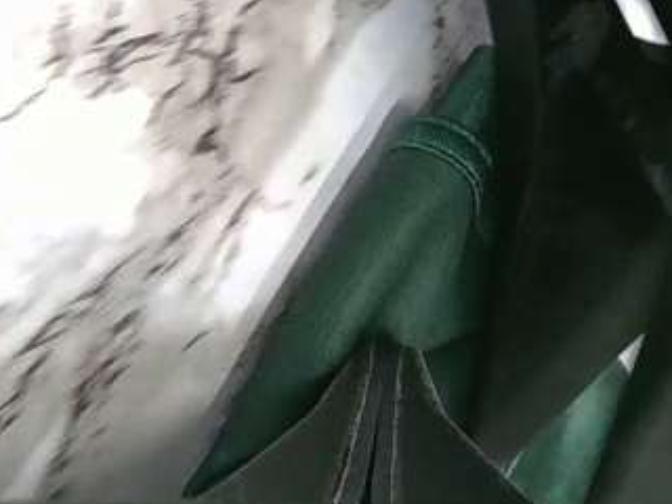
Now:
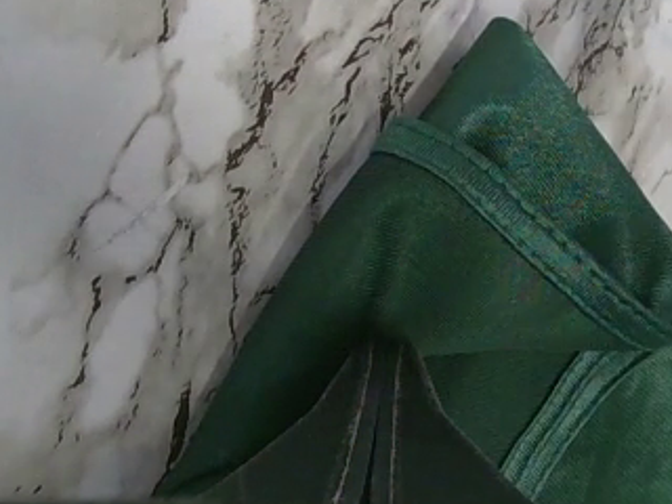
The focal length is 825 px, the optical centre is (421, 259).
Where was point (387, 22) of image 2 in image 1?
[97, 291]
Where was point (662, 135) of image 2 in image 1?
hidden
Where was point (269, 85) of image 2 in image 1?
out of view
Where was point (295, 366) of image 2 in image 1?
moved
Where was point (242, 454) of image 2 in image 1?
on the gripper
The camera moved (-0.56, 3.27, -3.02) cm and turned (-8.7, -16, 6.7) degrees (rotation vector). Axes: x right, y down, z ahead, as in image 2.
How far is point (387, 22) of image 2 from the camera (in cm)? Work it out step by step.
In image 1: (97, 291)
Lens distortion: small
With the camera's turn undone = (97, 291) rotated by (8.7, 16, -6.7) degrees = (340, 189)
Parallax in y = 189 - 22 = 167 px
Pixels from centre = 189 - 259 = -70 px
Depth = (focal length × move down - pixels from centre × move ahead) / parallax = (825 × 3.27 - (-70) × (-3.02)) / 167 = (2697.75 - 211.4) / 167 = 2486.35 / 167 = 14.9 cm
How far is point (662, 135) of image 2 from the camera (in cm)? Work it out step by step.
In image 1: hidden, so can't triangulate
Estimated depth ≈ 20.3 cm
